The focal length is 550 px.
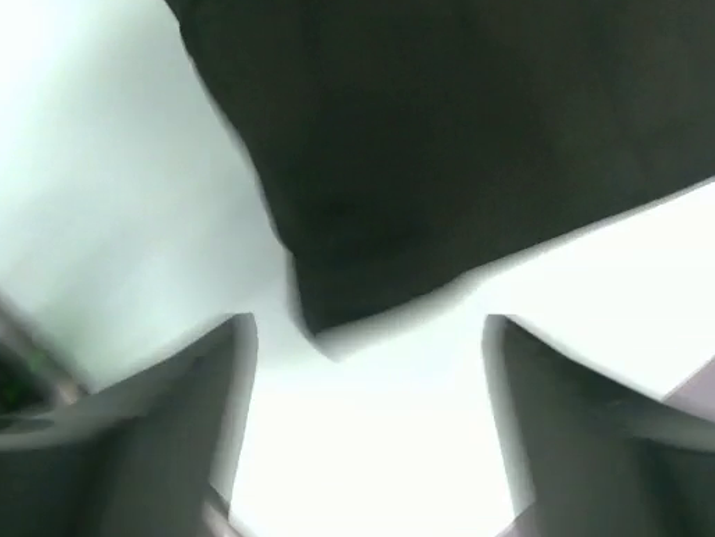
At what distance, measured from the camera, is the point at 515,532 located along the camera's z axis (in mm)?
366

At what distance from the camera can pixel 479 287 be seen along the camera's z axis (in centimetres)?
30.5

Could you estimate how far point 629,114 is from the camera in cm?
27.1

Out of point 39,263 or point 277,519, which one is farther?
point 277,519

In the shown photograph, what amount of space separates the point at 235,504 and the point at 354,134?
0.212 meters

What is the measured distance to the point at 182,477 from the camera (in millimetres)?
95

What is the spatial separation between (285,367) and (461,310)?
0.102m

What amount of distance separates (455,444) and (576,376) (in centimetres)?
25.0

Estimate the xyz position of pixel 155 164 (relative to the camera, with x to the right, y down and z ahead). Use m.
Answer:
(-0.092, -0.048, 0.248)

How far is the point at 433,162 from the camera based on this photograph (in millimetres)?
257

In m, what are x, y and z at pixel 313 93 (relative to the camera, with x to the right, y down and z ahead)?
(-0.019, -0.076, 0.234)

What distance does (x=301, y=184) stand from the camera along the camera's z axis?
0.243m

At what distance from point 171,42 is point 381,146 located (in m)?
0.103

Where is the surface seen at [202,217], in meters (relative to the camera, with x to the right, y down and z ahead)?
(-0.074, -0.024, 0.260)

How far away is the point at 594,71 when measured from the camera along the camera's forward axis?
0.858 feet

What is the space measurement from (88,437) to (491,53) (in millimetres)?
236

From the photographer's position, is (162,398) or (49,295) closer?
(162,398)

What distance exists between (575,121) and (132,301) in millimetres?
234

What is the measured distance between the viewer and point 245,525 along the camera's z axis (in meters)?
0.308

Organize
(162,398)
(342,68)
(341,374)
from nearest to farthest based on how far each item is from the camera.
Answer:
(162,398) < (342,68) < (341,374)

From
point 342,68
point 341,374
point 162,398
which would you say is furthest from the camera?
point 341,374

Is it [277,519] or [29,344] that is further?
[277,519]

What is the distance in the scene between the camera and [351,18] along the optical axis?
9.04 inches
